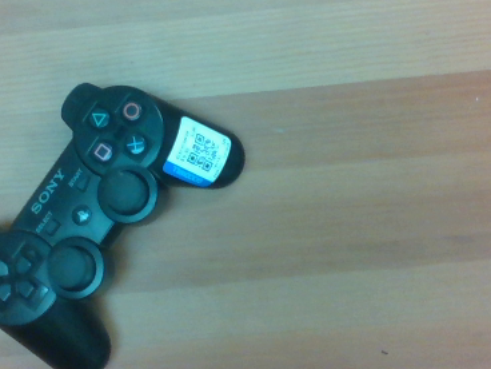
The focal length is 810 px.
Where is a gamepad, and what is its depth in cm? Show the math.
Position in the image: (135, 145)
Opposite edges: (12, 335), (173, 106)
Span in pixels = √((173 - 12)² + (335 - 106)²) = 280 px
Actual span ≈ 13.2 cm
Distance from the camera = focal length × actual span / span in pixels = 810 × 13.2 / 280 = 38.2 cm
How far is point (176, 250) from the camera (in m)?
0.420
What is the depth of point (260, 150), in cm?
42.3
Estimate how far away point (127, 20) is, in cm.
43.3
